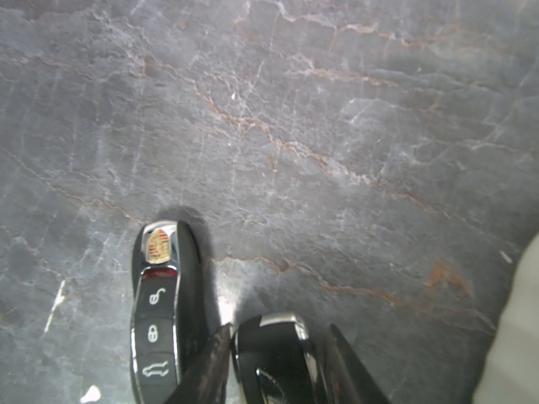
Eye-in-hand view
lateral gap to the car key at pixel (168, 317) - left by 1.7 in
